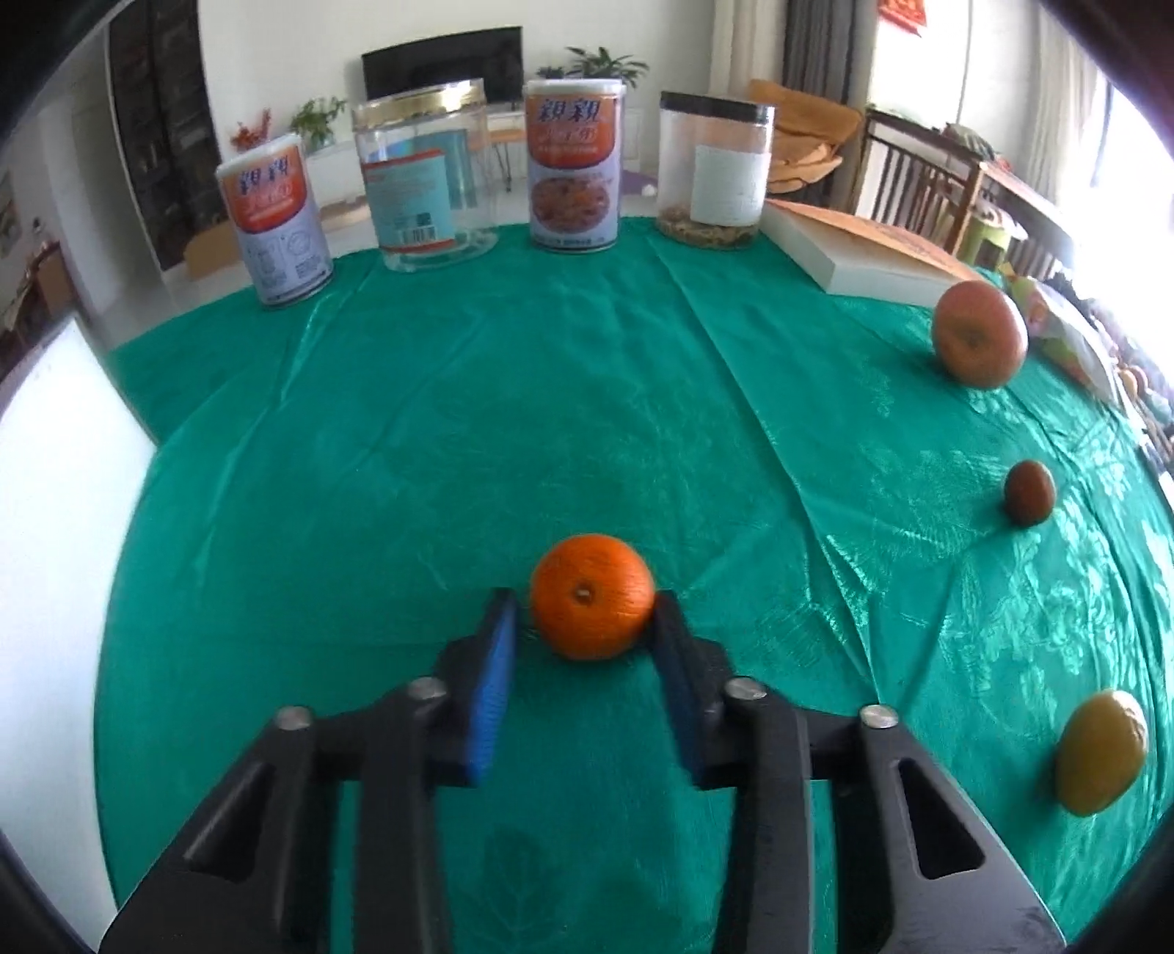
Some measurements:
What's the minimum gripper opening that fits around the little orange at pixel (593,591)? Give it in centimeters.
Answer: 3.1
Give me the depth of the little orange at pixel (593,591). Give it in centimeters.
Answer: 10.9
